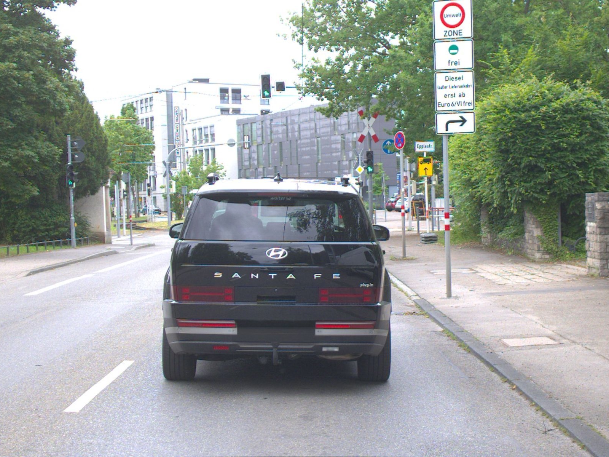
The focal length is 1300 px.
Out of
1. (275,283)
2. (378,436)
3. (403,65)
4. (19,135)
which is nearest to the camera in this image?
(378,436)

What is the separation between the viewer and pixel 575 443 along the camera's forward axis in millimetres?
8331

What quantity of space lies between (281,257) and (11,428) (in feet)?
7.57

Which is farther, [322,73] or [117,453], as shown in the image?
[322,73]

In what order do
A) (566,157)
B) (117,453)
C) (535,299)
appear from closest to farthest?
(117,453), (535,299), (566,157)

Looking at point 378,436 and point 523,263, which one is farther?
point 523,263

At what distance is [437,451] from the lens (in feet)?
26.3

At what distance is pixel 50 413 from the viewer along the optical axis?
9272 mm

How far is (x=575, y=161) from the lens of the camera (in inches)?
1077

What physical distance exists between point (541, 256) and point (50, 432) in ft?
70.3

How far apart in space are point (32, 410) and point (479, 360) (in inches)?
199

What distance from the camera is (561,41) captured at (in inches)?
1504

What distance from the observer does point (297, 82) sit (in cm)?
4934

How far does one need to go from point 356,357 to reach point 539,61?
2594 centimetres

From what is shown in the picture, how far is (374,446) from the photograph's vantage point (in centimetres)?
817

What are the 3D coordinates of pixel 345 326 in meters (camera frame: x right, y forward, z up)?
(0.31, 9.74, -0.73)

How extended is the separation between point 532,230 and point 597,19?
10.6m

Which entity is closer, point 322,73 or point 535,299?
point 535,299

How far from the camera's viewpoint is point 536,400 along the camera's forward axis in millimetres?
10041

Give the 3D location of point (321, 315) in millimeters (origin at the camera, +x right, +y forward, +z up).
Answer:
(125, 9716, -645)

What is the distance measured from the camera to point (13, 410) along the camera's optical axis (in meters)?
9.44

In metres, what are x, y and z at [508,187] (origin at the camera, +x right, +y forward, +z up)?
(4.46, 28.55, 0.89)

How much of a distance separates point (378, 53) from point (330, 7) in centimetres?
221
